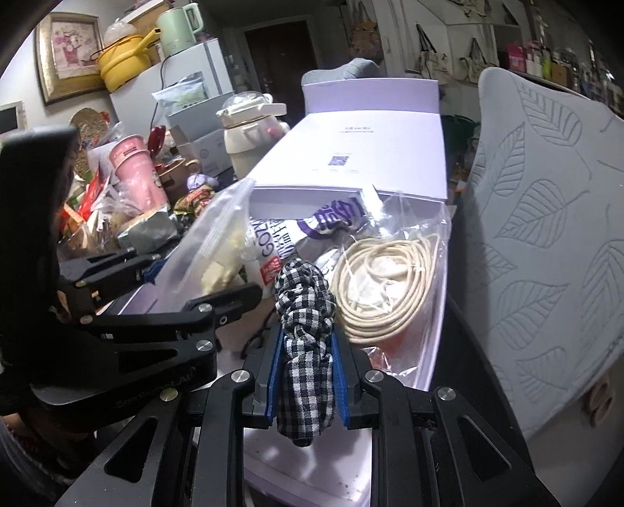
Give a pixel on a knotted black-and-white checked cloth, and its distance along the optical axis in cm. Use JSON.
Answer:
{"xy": [306, 312], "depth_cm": 10.9}

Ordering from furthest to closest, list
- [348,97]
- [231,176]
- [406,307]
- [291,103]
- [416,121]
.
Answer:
[291,103], [231,176], [348,97], [416,121], [406,307]

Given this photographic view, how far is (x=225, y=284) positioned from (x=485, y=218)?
15.39 inches

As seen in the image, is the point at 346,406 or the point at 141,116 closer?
the point at 346,406

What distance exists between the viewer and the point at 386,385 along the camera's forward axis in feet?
0.236

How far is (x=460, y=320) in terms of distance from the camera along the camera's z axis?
158 mm

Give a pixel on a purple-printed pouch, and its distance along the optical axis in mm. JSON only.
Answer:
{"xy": [335, 215], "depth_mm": 165}

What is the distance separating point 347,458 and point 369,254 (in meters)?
0.128

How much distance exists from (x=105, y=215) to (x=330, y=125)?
38.5 centimetres

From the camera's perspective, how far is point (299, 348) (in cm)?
9.8

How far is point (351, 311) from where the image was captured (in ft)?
0.404

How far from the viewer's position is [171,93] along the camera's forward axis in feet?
1.367

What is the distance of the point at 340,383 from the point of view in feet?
0.257

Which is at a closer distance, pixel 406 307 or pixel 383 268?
pixel 406 307

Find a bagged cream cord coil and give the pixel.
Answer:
(384, 289)

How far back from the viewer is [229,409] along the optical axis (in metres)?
0.060

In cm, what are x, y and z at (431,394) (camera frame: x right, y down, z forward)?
(4.4, 4.6, 6.8)

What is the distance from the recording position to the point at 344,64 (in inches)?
85.67

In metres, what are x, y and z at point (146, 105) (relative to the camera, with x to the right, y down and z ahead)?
(-0.643, -0.644, 0.633)

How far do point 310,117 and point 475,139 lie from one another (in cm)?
164.3
